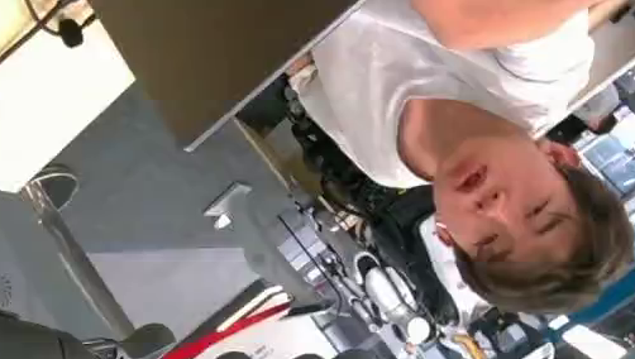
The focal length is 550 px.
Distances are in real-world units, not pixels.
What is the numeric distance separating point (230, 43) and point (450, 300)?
1.829 meters

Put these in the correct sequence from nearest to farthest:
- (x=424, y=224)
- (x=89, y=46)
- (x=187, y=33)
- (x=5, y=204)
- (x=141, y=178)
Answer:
(x=187, y=33)
(x=89, y=46)
(x=5, y=204)
(x=424, y=224)
(x=141, y=178)

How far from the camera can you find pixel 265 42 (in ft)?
0.980

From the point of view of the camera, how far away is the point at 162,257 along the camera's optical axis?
3.787 metres

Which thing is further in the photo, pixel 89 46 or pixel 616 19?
pixel 616 19

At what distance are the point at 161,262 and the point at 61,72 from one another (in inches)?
139.43

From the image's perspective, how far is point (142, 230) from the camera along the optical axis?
10.381ft

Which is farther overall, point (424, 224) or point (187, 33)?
point (424, 224)

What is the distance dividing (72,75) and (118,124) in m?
1.734

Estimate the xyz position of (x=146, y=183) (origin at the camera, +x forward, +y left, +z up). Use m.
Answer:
(2.740, 0.885, -0.021)

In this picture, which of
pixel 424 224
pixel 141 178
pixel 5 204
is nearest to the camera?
pixel 5 204

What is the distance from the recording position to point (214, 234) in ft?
13.664

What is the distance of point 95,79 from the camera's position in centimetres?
57.8

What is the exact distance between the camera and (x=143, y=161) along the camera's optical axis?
2537 millimetres

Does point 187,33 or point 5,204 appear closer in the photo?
point 187,33

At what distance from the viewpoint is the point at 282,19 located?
11.83 inches

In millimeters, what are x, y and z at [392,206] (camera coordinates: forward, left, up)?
(2120, -273, -106)

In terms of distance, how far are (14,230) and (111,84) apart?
1086mm

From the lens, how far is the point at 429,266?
202.0 cm

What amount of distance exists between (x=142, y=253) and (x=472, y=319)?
2237 millimetres

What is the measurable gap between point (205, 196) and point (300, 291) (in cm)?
86.5

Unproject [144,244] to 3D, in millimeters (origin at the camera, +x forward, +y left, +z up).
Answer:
(3355, 1100, -413)

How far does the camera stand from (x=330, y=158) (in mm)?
2215
